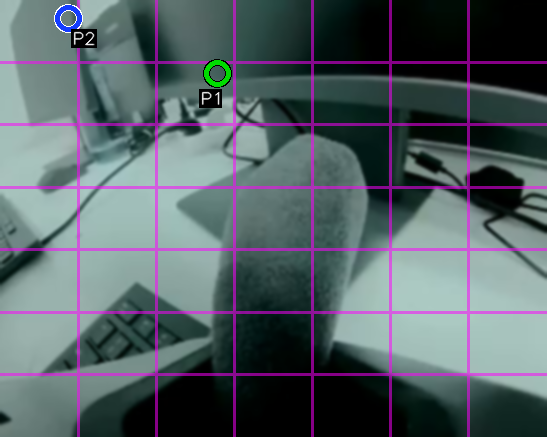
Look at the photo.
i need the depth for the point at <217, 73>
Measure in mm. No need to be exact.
226 mm
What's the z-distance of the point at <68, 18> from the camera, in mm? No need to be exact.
298 mm
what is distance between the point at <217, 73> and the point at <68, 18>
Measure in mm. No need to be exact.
342 mm
